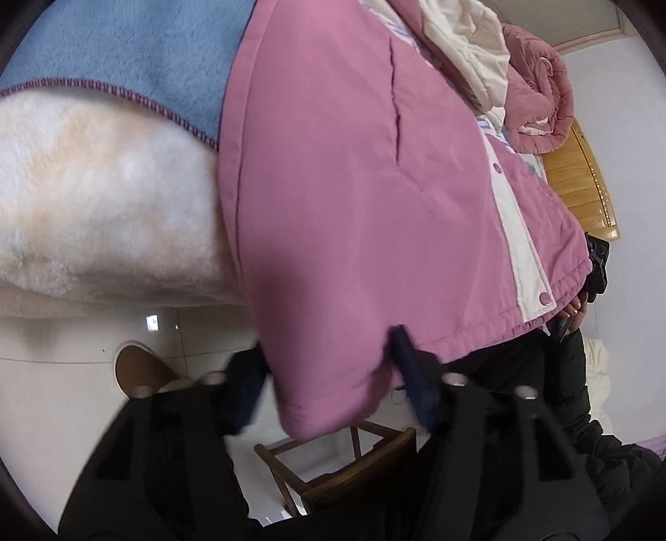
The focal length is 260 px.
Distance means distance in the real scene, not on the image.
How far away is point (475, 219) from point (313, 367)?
14.2 cm

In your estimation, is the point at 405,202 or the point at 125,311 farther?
the point at 125,311

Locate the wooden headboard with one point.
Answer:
(583,183)

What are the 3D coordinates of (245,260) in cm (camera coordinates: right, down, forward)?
(-2.6, -0.1, 7.2)

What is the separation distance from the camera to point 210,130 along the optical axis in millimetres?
61

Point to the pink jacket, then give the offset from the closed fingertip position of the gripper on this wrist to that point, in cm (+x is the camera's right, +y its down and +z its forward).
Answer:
[354, 187], offset (0.7, -6.0, -5.0)

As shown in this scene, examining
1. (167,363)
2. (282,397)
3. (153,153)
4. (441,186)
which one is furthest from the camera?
(167,363)

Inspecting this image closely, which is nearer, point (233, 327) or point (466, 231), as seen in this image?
point (466, 231)

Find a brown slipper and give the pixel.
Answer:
(142, 371)

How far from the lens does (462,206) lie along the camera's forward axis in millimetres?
136

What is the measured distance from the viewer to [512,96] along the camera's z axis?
0.647 metres

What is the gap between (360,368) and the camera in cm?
9.3

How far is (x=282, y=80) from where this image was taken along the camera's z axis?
0.203ft

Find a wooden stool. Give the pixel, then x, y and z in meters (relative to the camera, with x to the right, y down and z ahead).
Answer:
(346, 470), at (0.027, 0.436, 0.410)

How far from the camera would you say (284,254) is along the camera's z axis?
2.84 inches

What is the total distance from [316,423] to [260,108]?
0.111 m

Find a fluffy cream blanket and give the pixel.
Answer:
(96,200)

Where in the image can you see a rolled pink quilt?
[537,100]

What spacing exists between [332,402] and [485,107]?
407 mm

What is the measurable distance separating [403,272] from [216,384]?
82 millimetres

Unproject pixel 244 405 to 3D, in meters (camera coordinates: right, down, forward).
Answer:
(-0.027, 0.043, 0.066)

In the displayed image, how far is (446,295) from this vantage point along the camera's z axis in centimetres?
13.0

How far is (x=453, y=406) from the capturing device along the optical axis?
0.201 ft
